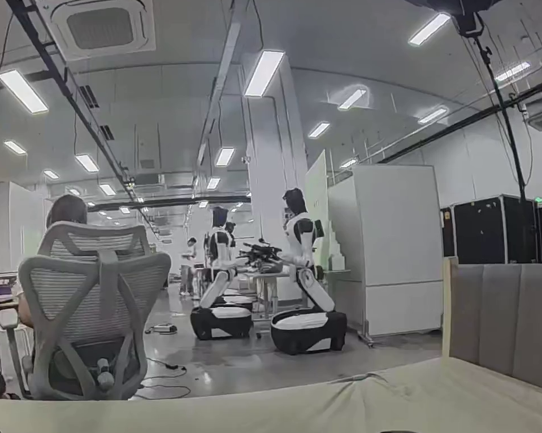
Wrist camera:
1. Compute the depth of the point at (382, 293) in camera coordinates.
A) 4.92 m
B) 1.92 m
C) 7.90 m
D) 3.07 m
D) 3.07 m
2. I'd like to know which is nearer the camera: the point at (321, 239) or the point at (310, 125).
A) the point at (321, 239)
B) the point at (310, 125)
A) the point at (321, 239)
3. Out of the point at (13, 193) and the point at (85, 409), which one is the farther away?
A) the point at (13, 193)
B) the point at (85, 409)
A) the point at (13, 193)
